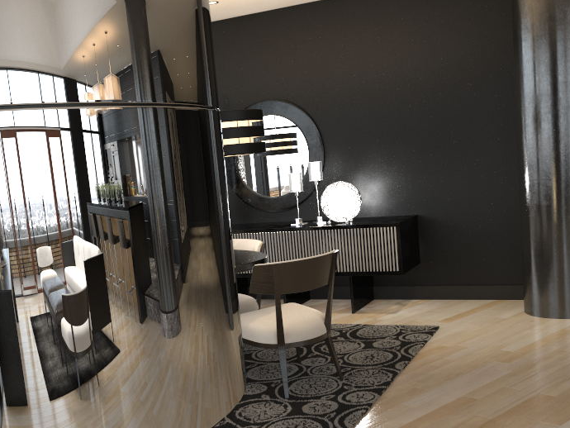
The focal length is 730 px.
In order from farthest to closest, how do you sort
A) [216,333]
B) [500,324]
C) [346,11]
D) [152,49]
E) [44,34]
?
[346,11], [500,324], [216,333], [152,49], [44,34]

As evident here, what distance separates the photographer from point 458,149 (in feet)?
20.8

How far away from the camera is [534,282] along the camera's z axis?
560cm

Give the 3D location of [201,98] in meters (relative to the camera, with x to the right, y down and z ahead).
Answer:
(-0.16, -0.22, 1.38)

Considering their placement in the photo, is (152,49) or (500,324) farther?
(500,324)

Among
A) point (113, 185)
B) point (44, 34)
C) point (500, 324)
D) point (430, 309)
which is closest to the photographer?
point (44, 34)

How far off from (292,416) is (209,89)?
107 inches

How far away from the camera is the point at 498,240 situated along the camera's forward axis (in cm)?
629

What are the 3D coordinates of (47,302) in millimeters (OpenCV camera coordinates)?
(-354, 132, 1066)

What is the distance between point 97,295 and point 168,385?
0.22 m

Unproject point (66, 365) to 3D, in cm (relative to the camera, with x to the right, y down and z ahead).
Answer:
(-33, 23, 108)

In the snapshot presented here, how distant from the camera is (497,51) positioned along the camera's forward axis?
6148 mm

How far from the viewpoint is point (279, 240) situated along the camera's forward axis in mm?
6456

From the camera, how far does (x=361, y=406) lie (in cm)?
390

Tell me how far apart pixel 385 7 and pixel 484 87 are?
43.4 inches

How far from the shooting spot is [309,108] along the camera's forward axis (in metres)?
6.85

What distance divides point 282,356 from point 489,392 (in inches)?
45.6

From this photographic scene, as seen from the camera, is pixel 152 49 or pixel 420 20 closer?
pixel 152 49

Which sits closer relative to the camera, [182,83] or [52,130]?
[52,130]

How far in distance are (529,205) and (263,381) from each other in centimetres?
250

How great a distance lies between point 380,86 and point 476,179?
117 centimetres

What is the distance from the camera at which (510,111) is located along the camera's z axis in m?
6.15

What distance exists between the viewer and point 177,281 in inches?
49.6
